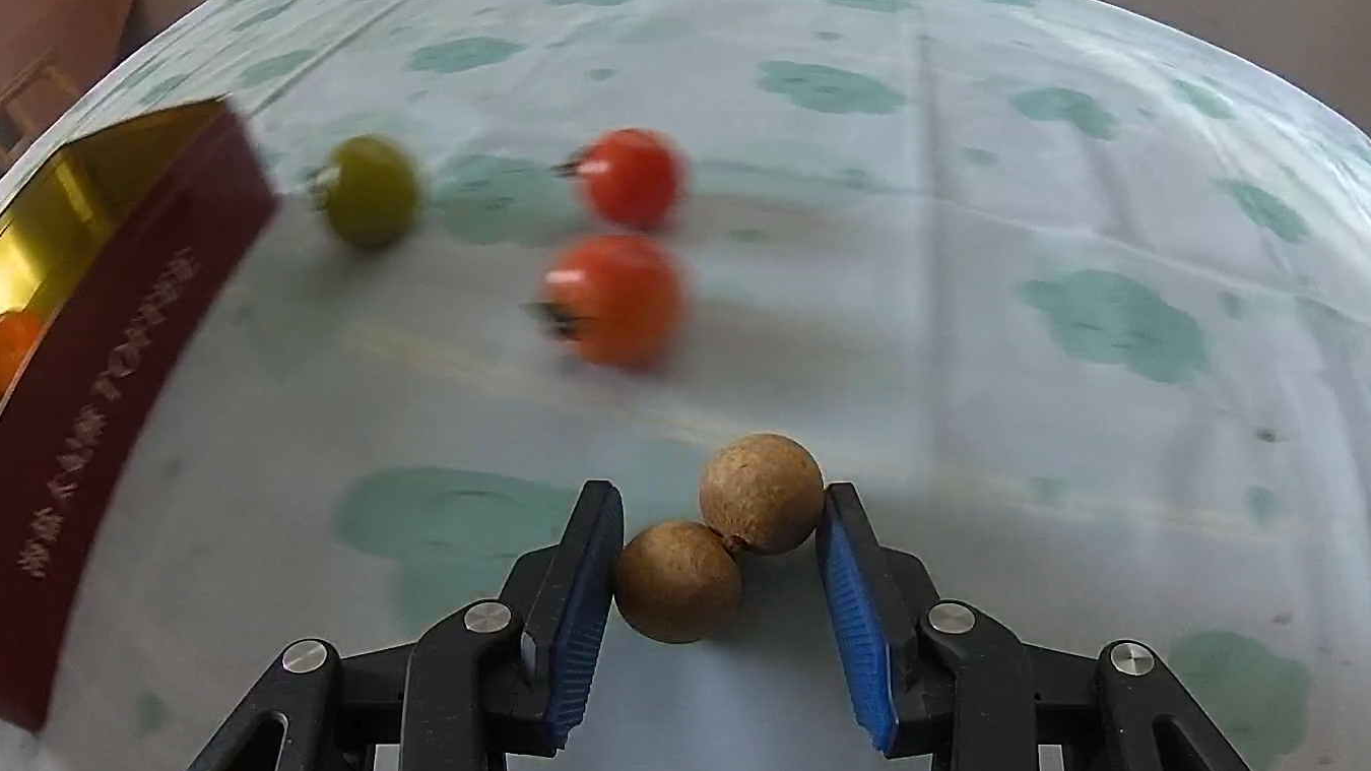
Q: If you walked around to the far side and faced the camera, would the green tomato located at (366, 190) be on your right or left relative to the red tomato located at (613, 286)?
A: right
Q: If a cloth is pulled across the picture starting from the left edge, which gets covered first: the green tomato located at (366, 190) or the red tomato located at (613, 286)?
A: the green tomato
